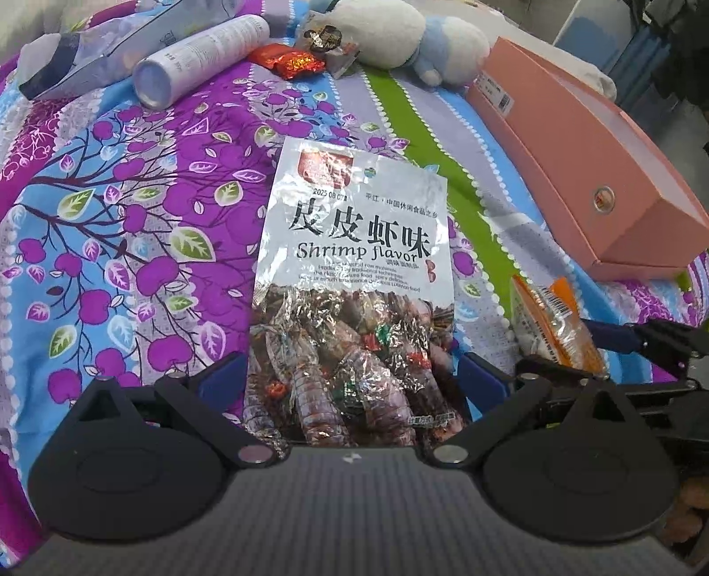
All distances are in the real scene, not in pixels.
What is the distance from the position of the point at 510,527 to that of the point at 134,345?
16.8 centimetres

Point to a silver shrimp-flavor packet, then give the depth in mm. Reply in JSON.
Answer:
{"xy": [354, 247], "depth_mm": 181}

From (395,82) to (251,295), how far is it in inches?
13.66

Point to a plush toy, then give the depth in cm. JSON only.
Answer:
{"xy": [399, 31], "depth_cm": 32.5}

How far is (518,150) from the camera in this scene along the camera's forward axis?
32.0cm

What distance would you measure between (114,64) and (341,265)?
301 millimetres

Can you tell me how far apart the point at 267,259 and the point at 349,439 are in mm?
97

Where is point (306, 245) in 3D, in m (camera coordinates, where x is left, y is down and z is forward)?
(0.025, -0.017, 0.175)

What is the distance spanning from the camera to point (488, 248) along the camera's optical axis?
241mm

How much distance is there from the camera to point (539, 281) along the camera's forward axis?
240mm

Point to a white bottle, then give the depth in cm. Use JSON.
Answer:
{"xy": [199, 58], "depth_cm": 24.3}

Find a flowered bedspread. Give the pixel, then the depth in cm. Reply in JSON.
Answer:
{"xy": [132, 231], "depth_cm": 16.6}

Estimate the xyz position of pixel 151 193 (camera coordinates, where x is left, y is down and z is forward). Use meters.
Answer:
(0.129, -0.054, 0.179)

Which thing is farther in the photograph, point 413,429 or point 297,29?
point 297,29

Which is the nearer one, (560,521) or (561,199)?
(560,521)

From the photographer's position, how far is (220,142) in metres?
0.221

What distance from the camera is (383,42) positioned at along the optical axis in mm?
332

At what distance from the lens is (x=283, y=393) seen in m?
0.141

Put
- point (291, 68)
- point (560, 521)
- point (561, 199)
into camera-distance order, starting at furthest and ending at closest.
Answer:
1. point (291, 68)
2. point (561, 199)
3. point (560, 521)

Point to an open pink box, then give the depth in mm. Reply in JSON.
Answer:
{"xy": [589, 168], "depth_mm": 232}

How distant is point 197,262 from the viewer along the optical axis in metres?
0.171

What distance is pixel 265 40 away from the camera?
336mm

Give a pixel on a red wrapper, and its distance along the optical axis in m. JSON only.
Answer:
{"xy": [288, 60], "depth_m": 0.311}
